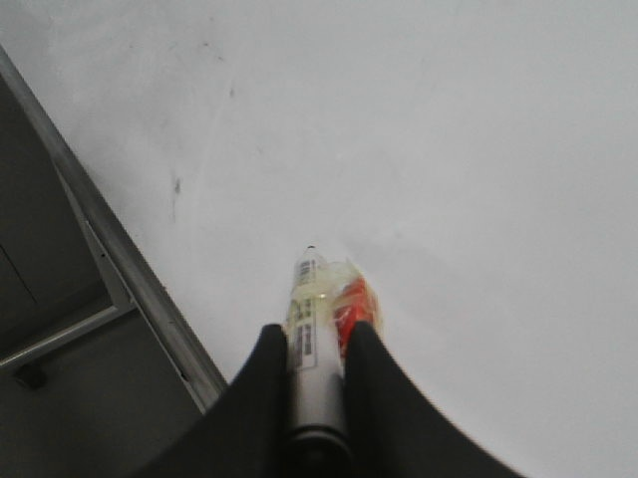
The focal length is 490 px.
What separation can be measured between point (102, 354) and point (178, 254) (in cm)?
106.3

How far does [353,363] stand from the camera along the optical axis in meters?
0.095

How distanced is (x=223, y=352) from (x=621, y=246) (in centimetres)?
21.2

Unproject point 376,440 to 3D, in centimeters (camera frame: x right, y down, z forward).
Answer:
(0.8, 3.1, 7.2)

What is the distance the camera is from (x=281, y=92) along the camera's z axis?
11.74 inches

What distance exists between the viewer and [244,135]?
31.0 centimetres

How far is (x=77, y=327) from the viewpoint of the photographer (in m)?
1.229

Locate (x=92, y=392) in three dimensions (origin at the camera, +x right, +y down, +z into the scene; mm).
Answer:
(-555, 395, 1185)

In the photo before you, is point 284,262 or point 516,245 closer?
point 516,245

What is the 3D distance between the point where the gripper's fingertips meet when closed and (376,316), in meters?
0.114

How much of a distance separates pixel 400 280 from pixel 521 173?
0.072 meters

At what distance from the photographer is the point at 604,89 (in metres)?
0.199

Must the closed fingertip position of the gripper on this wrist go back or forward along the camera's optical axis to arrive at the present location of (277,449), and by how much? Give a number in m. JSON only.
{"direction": "back", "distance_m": 0.040}

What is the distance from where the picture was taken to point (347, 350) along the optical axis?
10.1 centimetres

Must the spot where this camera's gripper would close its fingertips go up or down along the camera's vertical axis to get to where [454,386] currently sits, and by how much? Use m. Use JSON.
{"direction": "down", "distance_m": 0.037}

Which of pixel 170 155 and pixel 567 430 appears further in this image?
pixel 170 155

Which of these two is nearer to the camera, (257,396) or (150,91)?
(257,396)

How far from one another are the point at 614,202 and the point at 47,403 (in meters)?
1.321

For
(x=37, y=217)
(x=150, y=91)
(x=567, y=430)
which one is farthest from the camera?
(x=37, y=217)

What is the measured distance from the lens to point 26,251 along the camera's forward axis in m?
1.058

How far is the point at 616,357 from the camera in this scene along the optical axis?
0.182 meters

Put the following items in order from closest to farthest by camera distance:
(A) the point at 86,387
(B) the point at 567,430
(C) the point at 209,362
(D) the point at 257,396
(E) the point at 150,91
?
(D) the point at 257,396, (B) the point at 567,430, (C) the point at 209,362, (E) the point at 150,91, (A) the point at 86,387

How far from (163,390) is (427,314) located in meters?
1.091

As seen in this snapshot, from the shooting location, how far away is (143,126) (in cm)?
37.6

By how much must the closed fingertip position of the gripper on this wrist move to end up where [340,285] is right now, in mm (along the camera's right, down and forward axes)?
(8, -5, 114)

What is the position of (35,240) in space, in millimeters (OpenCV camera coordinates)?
(-610, 25, 1045)

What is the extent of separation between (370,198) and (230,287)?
4.13 inches
